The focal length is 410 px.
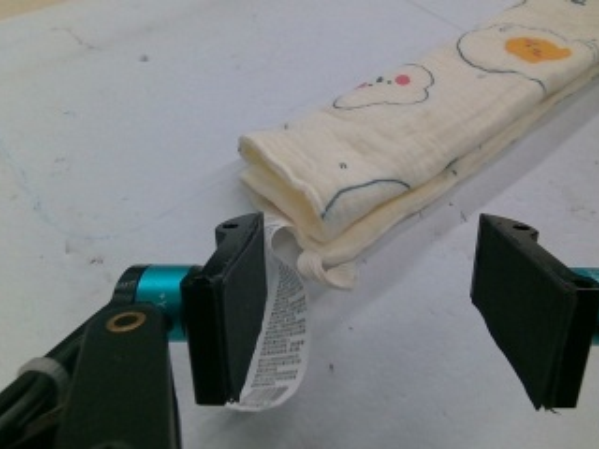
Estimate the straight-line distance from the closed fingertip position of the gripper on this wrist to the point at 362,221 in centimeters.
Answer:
5.5

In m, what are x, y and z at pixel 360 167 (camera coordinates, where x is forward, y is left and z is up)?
(0.162, -0.025, 0.023)

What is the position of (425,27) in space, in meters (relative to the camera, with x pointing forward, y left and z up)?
(0.286, -0.092, 0.143)

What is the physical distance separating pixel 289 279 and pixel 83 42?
0.229 meters

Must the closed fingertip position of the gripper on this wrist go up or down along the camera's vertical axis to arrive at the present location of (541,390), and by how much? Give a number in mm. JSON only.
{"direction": "down", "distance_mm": 23}

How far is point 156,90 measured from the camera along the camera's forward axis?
24.0 cm

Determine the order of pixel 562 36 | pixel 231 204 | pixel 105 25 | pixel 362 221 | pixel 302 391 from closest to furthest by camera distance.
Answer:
1. pixel 302 391
2. pixel 362 221
3. pixel 231 204
4. pixel 562 36
5. pixel 105 25

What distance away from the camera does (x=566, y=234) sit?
18.2cm

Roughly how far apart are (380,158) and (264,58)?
0.437 ft

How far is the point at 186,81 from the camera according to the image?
0.245 m

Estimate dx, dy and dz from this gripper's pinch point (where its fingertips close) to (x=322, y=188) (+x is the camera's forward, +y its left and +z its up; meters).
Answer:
(0.039, 0.010, 0.021)

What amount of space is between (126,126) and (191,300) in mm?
178

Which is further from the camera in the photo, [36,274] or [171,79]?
[171,79]

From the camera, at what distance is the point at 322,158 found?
163 millimetres

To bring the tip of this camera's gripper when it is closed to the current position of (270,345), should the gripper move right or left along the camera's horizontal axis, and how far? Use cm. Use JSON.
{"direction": "left", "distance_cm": 2.7}

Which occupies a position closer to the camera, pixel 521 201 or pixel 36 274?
pixel 36 274

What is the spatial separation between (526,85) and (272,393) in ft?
0.628

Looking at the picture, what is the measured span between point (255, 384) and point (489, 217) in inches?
3.36

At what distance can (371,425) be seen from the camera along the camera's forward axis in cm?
13.8

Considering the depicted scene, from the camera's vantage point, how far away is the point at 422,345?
154mm

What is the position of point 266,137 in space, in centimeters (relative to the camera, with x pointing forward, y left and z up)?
(17.3, 1.3, 3.7)

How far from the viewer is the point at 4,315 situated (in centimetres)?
16.2

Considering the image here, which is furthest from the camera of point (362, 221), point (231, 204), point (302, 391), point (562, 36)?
point (562, 36)

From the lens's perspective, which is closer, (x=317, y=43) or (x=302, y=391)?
(x=302, y=391)

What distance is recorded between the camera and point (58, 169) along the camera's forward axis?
205mm

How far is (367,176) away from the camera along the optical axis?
159mm

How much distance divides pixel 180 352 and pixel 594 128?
25.1 centimetres
